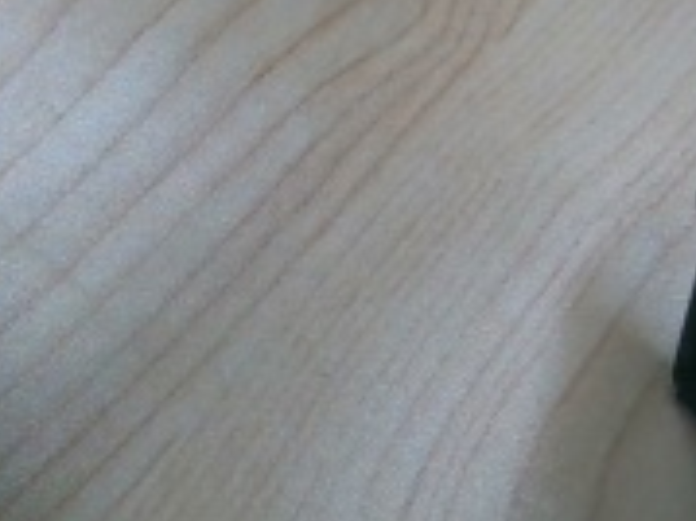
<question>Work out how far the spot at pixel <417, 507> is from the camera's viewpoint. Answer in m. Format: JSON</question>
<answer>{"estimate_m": 0.095}</answer>
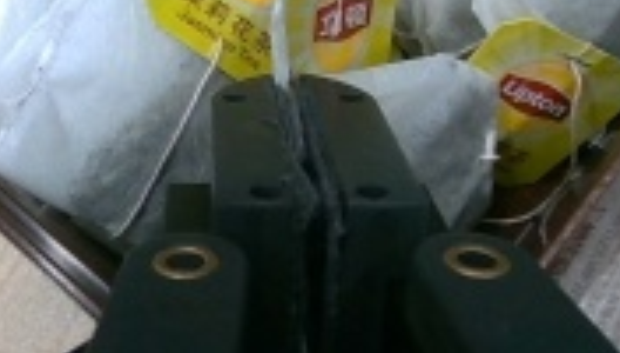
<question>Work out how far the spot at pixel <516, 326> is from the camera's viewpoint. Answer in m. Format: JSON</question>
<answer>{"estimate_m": 0.069}</answer>
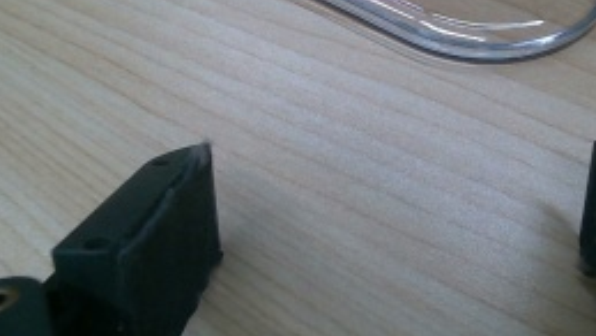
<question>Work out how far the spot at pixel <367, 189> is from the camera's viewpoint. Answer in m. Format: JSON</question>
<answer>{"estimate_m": 0.112}</answer>
